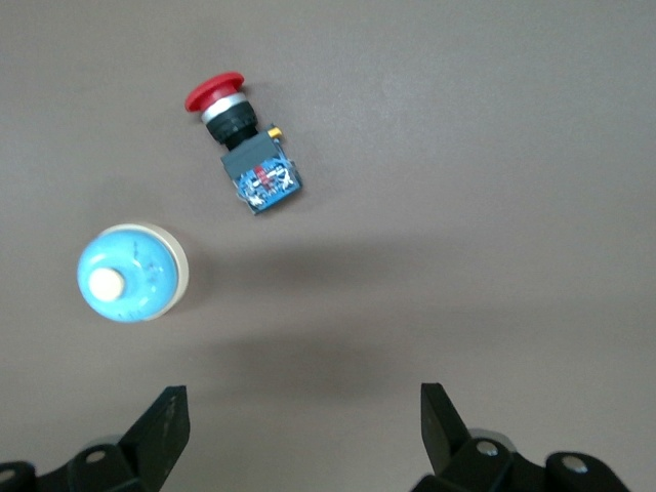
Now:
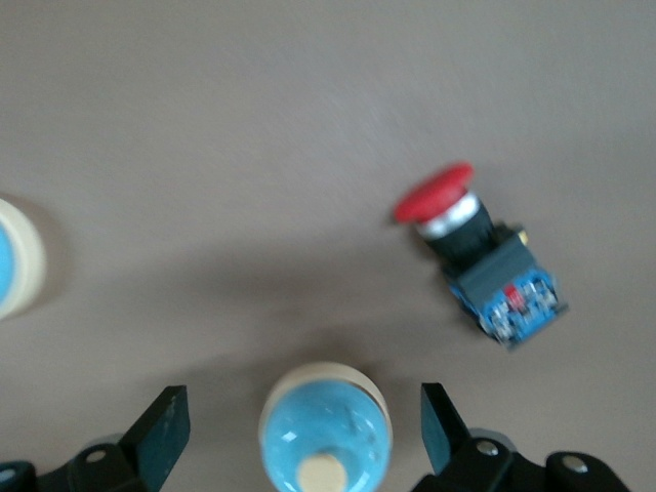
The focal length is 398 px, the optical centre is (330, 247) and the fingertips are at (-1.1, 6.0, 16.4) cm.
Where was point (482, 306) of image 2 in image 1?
[238, 180]
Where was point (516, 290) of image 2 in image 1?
[263, 170]
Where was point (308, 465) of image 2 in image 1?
[99, 270]
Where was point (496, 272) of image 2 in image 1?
[250, 154]
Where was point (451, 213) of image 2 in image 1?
[219, 106]
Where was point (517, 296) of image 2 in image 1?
[263, 174]
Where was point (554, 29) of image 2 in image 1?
out of view
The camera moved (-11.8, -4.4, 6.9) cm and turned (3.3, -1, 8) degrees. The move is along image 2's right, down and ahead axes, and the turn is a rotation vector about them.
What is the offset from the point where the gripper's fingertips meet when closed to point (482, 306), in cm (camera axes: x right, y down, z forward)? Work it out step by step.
Same point in image 1: (238, 180)
Lens distortion: small
With the camera's turn undone = (238, 180) rotated by (-3.3, 1, -8) degrees = (239, 216)
Parallax in x = 239 - 482 = -243 px
Pixels from centre = 239 - 330 = -91 px
Depth = (focal length × move right - pixels from centre × move ahead) / parallax = (398 × (-11.8) - (-91) × 6.9) / (-243) = (-4696.4 - (-627.9)) / (-243) = -4068.5 / (-243) = 16.7 cm
Right of the camera = (x - centre x) × depth / focal length = (482 - 330) × 16.7 / 398 = 6.4 cm
Down from the camera = (y - centre y) × depth / focal length = (306 - 247) × 16.7 / 398 = 2.5 cm
Offset = (right, down, depth) - fingertips = (6.4, 2.5, 16.7) - (-1.1, 6.0, 16.4) = (7.5, -3.5, 0.3) cm
Is that point where the fingertips would close? no
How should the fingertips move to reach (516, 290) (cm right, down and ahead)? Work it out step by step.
Same point in image 1: (263, 170)
Lens distortion: small
With the camera's turn undone = (263, 170) rotated by (-3.3, 1, -8) degrees = (262, 203)
Parallax in x = 262 - 516 = -254 px
Pixels from centre = 262 - 330 = -68 px
Depth = (focal length × move right - pixels from centre × move ahead) / parallax = (398 × (-11.8) - (-68) × 6.9) / (-254) = (-4696.4 - (-469.2)) / (-254) = -4227.2 / (-254) = 16.6 cm
Right of the camera = (x - centre x) × depth / focal length = (516 - 330) × 16.6 / 398 = 7.8 cm
Down from the camera = (y - centre y) × depth / focal length = (290 - 247) × 16.6 / 398 = 1.8 cm
Offset = (right, down, depth) - fingertips = (7.8, 1.8, 16.6) - (-1.1, 6.0, 16.4) = (8.9, -4.2, 0.2) cm
Is that point where the fingertips would close? no
